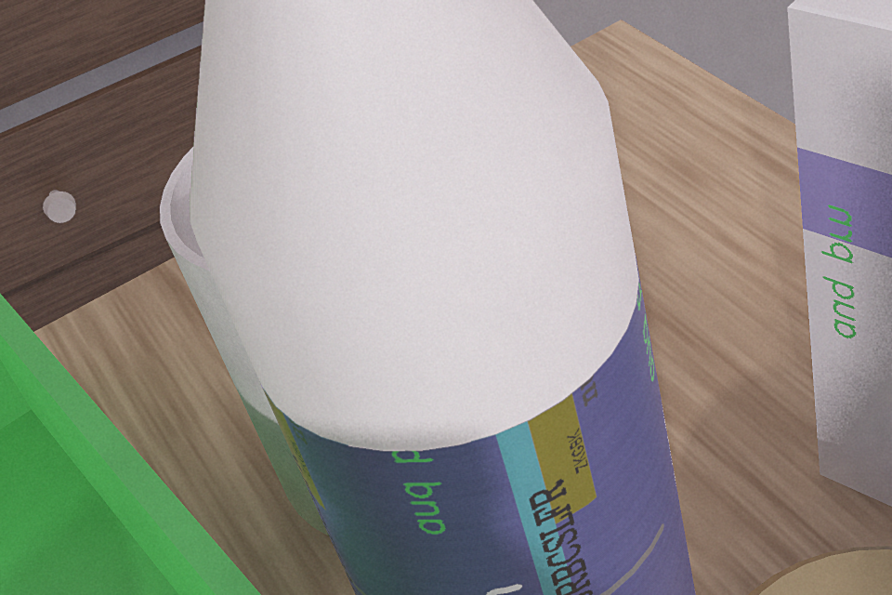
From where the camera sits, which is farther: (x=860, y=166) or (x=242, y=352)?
(x=242, y=352)

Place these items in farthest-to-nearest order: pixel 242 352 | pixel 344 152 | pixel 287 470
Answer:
pixel 287 470 > pixel 242 352 > pixel 344 152

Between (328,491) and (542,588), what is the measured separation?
46 mm

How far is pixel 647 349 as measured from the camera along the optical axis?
0.868 feet

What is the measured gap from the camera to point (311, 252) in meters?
0.22

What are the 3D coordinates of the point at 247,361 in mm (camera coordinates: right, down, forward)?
(-54, 17, 378)

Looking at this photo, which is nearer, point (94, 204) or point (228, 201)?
point (228, 201)

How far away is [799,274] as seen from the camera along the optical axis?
46.5 cm

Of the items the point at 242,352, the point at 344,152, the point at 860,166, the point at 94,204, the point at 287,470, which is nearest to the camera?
the point at 344,152

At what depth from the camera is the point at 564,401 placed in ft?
0.79

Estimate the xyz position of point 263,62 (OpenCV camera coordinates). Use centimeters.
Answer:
(-2.7, -3.5, 20.8)

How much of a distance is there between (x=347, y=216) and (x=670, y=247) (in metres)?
0.29

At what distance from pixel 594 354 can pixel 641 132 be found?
0.31 m

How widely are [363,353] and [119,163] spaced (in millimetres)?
1038

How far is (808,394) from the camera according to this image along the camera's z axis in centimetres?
42.6

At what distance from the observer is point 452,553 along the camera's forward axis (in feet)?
0.85

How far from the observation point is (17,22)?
1137mm

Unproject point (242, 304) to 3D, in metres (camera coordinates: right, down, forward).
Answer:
(-0.034, 0.001, 0.232)

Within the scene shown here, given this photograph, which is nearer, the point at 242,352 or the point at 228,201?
the point at 228,201

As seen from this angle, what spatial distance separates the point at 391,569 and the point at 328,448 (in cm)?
3.5

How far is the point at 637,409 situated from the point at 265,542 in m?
0.20

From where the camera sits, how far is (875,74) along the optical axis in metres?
0.29

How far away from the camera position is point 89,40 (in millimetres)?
1172
